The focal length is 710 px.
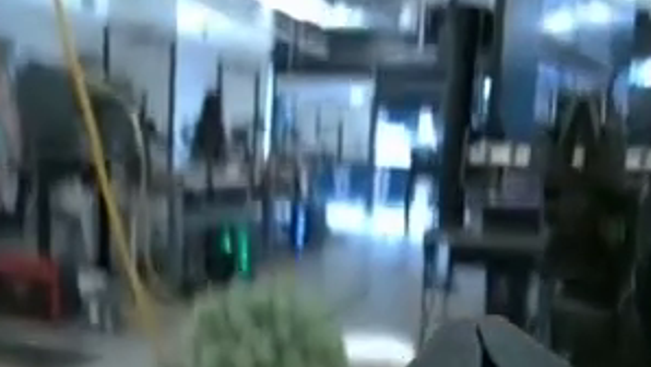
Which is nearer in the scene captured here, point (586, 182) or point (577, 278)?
point (586, 182)

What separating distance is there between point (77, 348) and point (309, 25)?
2.480m

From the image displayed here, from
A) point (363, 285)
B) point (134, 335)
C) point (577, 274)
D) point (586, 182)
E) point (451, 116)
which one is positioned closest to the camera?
point (586, 182)

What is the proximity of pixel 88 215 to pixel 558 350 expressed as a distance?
157.25 inches

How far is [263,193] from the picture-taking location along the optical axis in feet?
16.055

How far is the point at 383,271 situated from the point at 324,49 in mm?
1535

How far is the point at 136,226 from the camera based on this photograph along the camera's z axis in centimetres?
481.8

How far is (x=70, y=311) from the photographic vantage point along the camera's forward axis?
13.298 ft

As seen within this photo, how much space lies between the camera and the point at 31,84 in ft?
15.190

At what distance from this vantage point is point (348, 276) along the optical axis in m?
4.687

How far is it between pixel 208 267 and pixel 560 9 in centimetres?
397.6

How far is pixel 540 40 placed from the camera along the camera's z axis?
1.136m

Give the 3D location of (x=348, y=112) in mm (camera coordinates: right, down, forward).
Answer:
(170, -469, 4807)

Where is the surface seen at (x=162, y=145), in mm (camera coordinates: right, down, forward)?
(-1047, -241, 4829)

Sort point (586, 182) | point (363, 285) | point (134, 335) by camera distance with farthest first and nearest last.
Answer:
1. point (363, 285)
2. point (134, 335)
3. point (586, 182)

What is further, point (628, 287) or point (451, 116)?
point (451, 116)

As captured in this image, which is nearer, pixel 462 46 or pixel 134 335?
pixel 462 46

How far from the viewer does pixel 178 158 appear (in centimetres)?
483.8

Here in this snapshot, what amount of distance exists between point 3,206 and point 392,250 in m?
2.441

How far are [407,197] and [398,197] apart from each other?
0.059 m

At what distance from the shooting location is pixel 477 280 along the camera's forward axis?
117.8 centimetres

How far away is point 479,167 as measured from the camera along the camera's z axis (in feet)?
1.934

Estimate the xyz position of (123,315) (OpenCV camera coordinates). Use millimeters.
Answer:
(-1177, 788, 4295)
